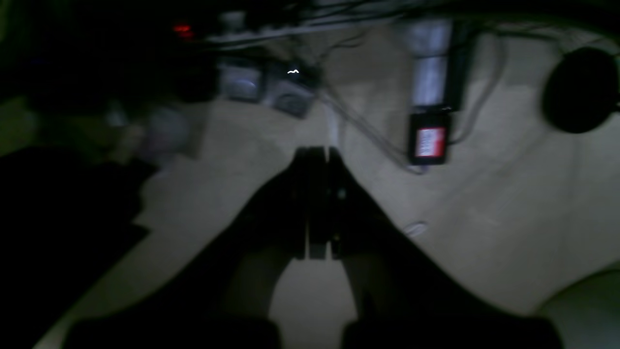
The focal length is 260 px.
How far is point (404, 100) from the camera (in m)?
0.675
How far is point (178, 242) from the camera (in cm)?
99.1
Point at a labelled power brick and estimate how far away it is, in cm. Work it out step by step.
Position in the image: (428, 140)
Edge pixels: (427, 164), (431, 113)
Apparent size = sqrt((431 - 427)**2 + (164 - 113)**2) = 51 px
Physical size ~ 13.1 cm
Distance = focal length * physical size / apparent size = 260 * 13.1 / 51 = 66.8 cm
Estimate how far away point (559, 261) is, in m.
0.891
